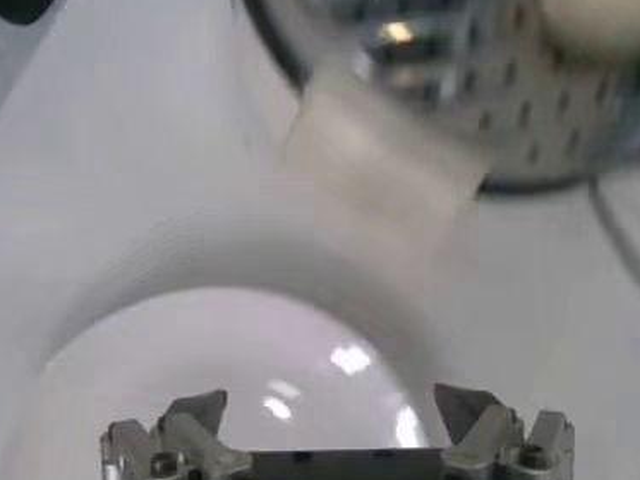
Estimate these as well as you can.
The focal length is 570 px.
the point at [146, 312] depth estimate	0.39 m.
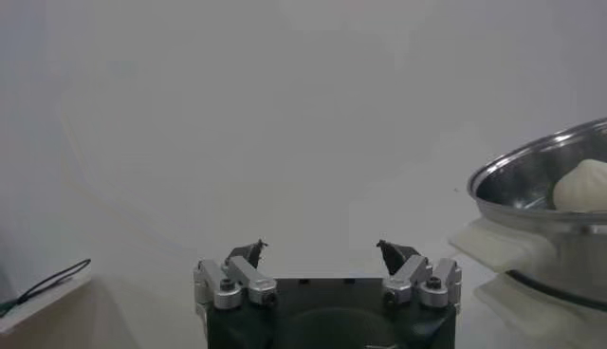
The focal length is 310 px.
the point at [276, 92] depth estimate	0.60 m.
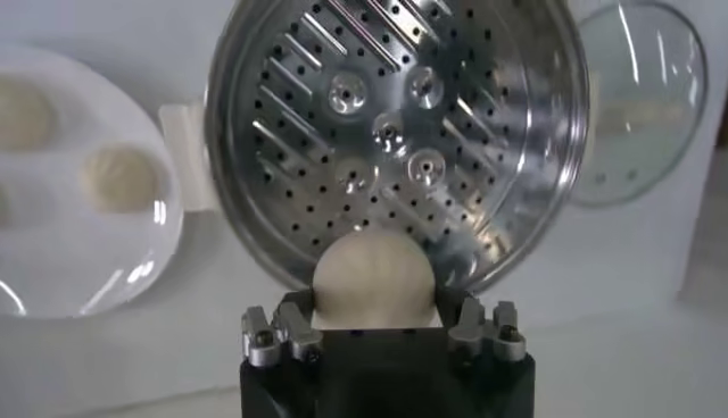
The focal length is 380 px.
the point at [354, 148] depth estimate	0.35 m.
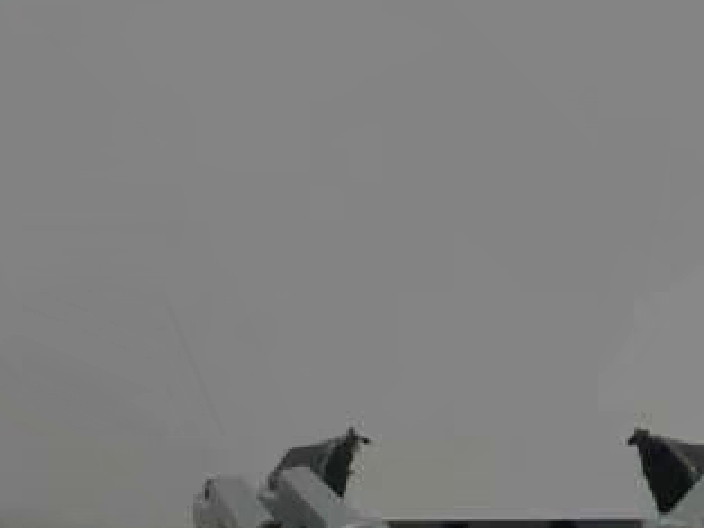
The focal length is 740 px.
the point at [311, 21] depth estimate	0.60 m.
